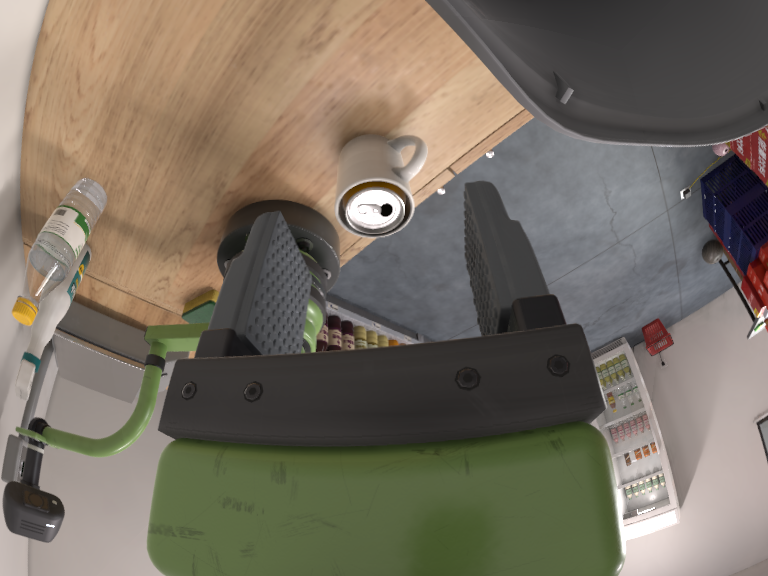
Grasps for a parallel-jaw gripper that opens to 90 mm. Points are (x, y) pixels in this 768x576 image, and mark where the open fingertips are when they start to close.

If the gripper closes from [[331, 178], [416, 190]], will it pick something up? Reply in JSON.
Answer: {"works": true}

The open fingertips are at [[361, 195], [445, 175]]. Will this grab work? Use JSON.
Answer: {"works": false, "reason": "finger_hits_object"}

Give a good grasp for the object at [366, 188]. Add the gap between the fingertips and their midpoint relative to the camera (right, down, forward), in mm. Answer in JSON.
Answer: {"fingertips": [[329, 193], [414, 183]], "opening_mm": 90, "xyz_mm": [-12, -104, 355]}

